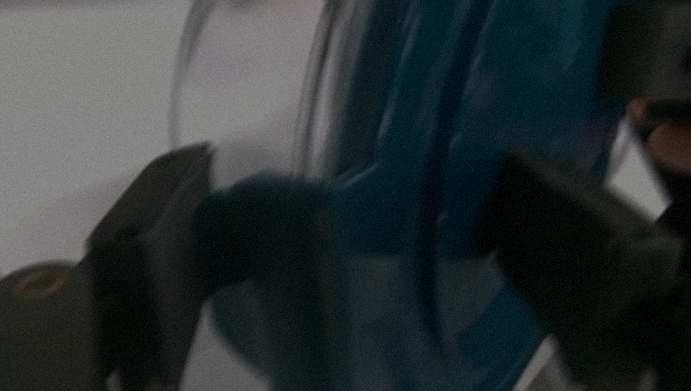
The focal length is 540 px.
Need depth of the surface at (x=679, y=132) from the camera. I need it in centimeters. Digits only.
21.6
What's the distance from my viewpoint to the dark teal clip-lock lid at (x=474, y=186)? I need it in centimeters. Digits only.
10.3
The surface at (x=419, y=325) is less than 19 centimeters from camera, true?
yes
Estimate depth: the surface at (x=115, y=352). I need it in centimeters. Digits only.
7.5
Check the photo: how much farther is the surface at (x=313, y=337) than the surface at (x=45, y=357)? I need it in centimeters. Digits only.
3.0
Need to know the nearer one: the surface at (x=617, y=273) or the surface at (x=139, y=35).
surface at (x=617, y=273)
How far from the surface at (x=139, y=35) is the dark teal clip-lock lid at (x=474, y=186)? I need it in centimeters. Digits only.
16.4
